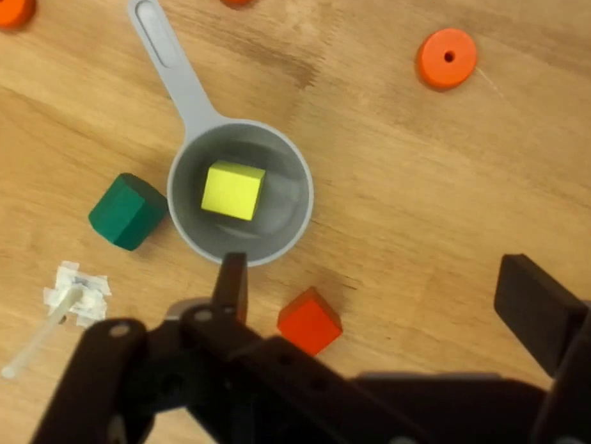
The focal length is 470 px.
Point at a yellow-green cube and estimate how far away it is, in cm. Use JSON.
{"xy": [231, 190], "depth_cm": 29.9}
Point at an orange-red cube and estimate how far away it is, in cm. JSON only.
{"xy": [310, 322], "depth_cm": 30.9}
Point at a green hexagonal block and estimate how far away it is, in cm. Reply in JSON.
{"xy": [127, 211], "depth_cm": 29.8}
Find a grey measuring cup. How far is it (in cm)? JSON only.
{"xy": [281, 218], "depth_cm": 32.8}
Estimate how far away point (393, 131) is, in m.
0.321
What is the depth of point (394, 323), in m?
0.339
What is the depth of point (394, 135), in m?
0.322
